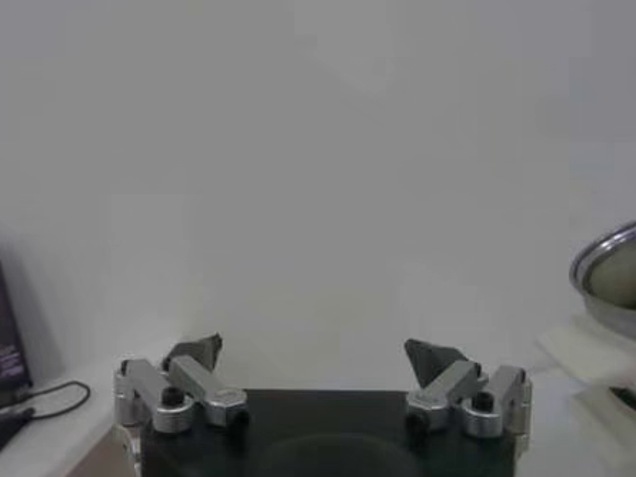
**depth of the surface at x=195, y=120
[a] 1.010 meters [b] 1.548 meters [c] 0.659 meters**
c

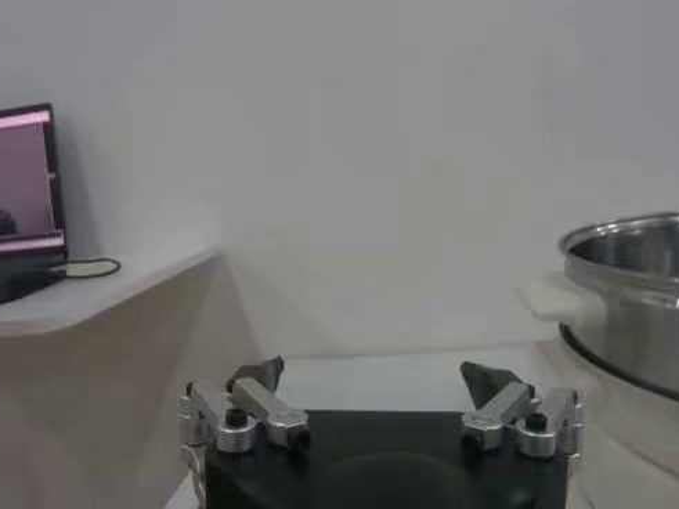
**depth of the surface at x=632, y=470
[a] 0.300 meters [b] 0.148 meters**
a

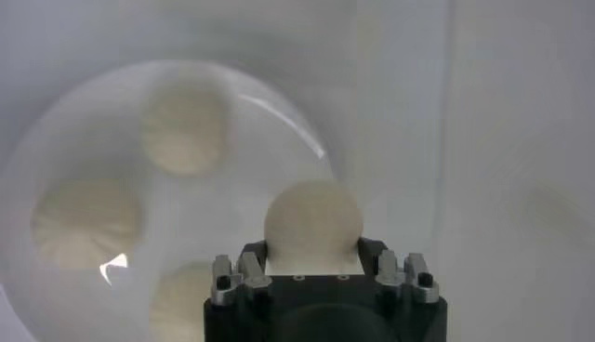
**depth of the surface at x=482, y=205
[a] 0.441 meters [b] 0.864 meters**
a

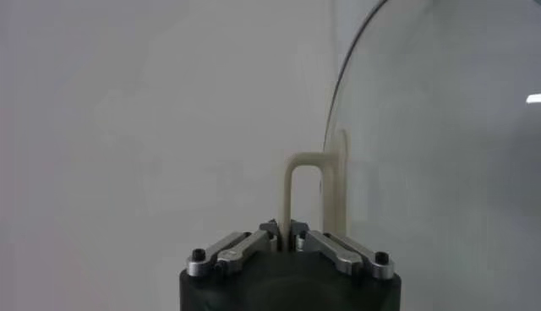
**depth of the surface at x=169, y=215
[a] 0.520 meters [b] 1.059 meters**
a

